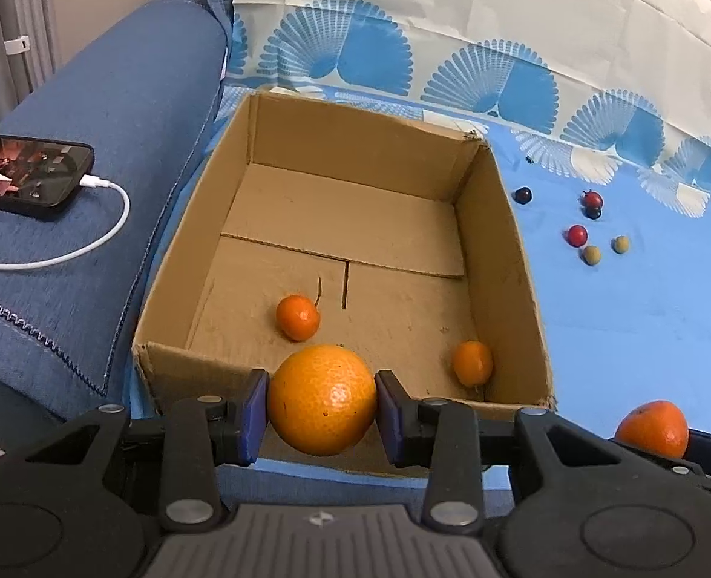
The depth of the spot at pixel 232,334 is 38.2 centimeters.
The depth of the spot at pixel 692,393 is 46.8 centimeters.
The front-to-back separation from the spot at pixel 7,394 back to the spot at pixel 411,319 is 22.0 centimeters.
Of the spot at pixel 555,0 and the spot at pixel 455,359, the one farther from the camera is the spot at pixel 555,0.
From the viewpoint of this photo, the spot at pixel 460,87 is 73.6 centimeters away.
